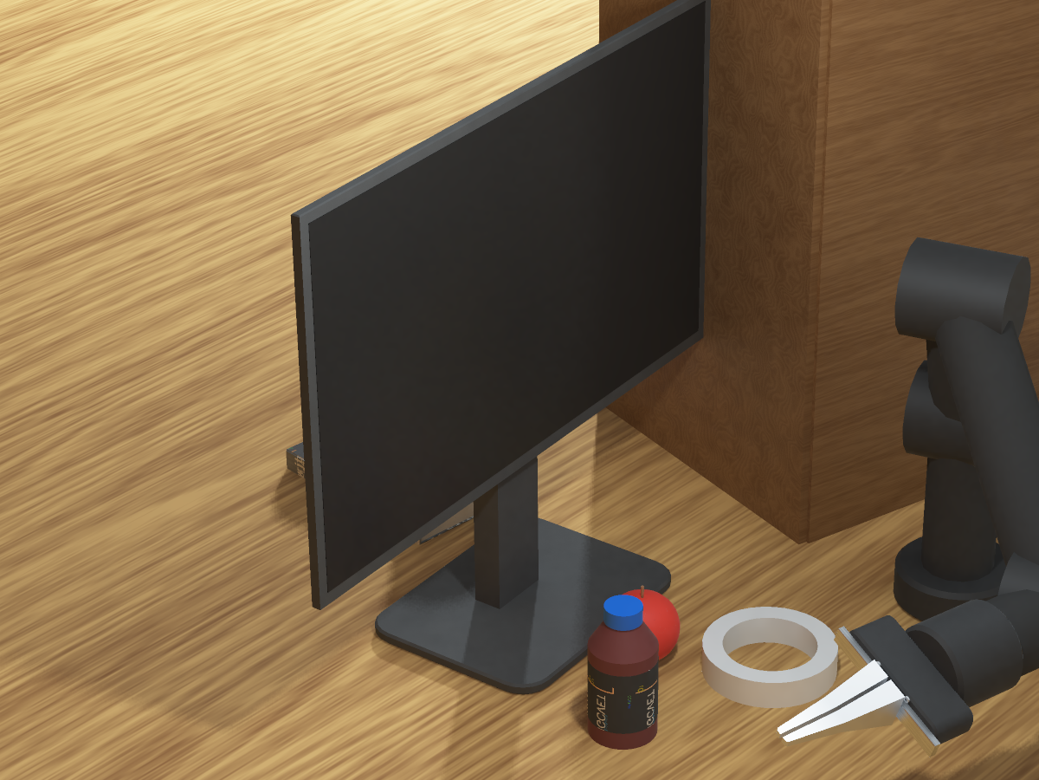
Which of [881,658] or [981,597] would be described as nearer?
[881,658]

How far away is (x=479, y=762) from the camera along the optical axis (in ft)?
7.29

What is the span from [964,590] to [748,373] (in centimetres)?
27.3

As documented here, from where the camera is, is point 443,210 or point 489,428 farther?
point 489,428

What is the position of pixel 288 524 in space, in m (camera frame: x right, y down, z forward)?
(-0.202, 0.118, 2.526)

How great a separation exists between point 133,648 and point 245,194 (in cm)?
86.7

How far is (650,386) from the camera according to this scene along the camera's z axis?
2623 millimetres

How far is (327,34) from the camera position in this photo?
138.40 inches

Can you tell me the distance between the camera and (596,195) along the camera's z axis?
2309mm

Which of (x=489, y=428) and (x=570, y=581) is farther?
(x=570, y=581)

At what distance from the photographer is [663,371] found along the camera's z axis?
8.519 feet

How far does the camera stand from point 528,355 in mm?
2294

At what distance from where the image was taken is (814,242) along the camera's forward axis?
2350 millimetres

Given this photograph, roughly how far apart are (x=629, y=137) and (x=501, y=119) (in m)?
0.19

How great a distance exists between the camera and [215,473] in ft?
8.54

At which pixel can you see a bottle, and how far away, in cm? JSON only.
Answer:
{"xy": [622, 677], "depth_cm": 219.9}

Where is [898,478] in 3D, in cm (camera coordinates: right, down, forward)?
(33.0, 7.7, 252.1)

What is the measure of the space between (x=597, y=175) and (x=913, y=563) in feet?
1.38
